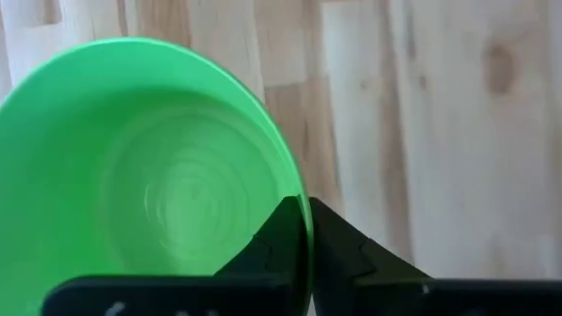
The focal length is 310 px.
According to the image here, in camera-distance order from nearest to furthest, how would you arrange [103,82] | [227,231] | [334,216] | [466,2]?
[334,216]
[103,82]
[227,231]
[466,2]

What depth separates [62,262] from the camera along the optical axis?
0.13 meters

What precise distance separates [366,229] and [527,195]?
10.4 cm

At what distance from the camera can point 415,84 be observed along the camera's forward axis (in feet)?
0.66

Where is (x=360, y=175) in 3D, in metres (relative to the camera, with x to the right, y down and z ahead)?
(0.052, 0.012, 0.206)

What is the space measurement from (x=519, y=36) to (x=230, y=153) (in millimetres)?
196

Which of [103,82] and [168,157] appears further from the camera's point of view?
[168,157]

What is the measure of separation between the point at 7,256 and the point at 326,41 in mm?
195

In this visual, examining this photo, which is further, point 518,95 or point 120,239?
point 518,95

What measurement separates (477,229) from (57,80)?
23.8 centimetres

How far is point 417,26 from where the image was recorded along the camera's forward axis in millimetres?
200

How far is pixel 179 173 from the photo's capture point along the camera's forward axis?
137 mm

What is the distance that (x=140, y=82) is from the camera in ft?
0.39

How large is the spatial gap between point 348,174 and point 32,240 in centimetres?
16.8

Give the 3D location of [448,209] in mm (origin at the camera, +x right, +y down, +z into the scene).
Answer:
(108, 34, 204)

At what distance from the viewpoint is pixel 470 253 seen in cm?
20.4

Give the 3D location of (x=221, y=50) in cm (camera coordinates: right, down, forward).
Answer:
(-4.0, -7.1, 20.8)

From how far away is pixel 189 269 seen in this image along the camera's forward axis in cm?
14.0

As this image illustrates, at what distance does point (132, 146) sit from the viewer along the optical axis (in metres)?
0.14

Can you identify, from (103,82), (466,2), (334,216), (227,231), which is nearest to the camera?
(334,216)

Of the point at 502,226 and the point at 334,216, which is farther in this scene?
the point at 502,226

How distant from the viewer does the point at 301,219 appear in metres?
0.09

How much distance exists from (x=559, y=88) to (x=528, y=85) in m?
0.02
